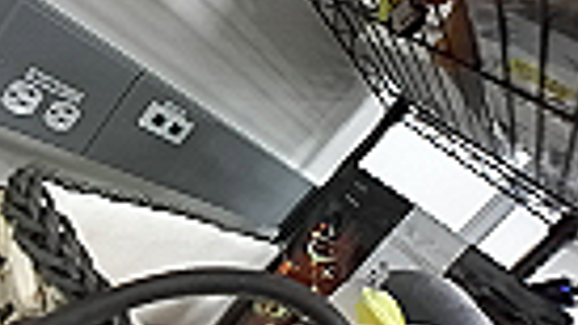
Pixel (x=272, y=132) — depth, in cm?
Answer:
65.5
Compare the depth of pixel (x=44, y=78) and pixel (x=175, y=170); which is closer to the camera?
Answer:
pixel (x=44, y=78)
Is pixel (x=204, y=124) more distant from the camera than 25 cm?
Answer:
Yes.
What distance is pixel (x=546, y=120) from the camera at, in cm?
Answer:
35.3
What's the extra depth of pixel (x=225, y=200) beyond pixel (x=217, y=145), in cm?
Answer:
9.2
